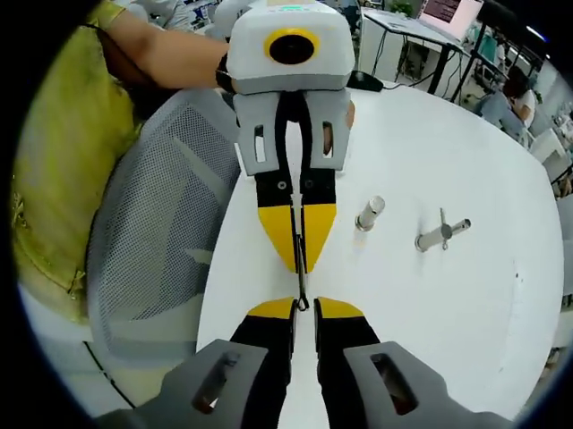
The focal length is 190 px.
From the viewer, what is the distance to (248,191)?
28.8 cm

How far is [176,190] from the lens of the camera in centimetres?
23.1

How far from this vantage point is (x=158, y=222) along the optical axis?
0.207 meters

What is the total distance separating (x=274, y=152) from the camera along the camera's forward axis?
0.116 metres

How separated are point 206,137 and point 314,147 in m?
0.232

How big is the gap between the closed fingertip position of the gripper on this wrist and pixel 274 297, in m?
0.116

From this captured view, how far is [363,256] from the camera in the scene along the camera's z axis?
23.5cm

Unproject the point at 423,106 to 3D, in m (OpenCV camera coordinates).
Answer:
(0.314, -0.273, 0.336)

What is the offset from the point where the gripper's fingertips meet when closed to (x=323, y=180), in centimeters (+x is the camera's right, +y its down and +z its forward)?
(1.2, -8.4, -0.8)

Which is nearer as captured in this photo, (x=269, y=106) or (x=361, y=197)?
(x=269, y=106)

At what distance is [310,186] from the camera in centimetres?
11.8

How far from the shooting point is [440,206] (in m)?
0.246

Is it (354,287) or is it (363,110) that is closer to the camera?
(354,287)

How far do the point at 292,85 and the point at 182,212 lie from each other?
0.231 m

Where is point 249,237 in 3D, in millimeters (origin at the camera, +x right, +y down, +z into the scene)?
(-69, 30, 261)

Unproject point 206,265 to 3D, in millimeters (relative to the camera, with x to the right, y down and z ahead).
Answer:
(-153, 83, 284)

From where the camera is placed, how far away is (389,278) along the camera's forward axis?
0.220 m

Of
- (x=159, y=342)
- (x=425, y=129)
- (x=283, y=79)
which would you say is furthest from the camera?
(x=425, y=129)

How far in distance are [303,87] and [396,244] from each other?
0.733 ft

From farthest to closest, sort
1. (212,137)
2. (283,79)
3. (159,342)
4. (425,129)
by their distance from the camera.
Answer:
1. (425,129)
2. (212,137)
3. (159,342)
4. (283,79)

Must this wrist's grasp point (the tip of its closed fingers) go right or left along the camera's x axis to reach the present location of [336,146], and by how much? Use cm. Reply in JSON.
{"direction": "right", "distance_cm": 2.1}

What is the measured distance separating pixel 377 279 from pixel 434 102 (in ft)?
1.614

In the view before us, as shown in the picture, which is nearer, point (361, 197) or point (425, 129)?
point (361, 197)

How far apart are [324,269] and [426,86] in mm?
2170

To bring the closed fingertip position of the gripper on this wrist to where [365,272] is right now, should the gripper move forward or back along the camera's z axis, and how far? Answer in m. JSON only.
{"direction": "forward", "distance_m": 0.102}

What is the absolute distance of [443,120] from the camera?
0.318m

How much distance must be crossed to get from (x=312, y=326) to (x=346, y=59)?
0.264 metres
